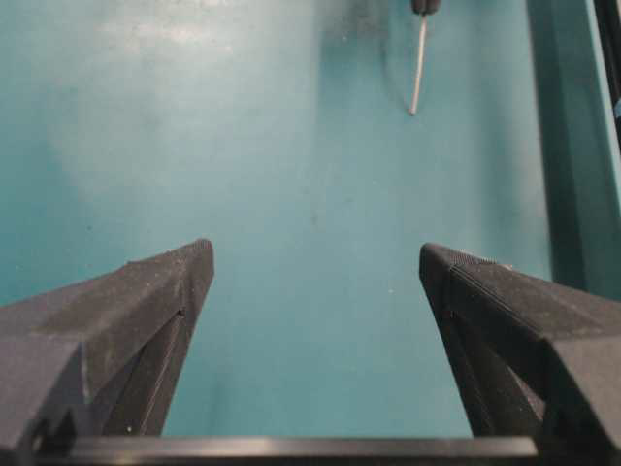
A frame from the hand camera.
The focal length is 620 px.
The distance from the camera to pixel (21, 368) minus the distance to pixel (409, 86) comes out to -21 cm.
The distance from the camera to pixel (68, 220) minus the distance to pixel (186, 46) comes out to -5 cm.
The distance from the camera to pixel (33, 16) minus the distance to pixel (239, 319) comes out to 7 cm.
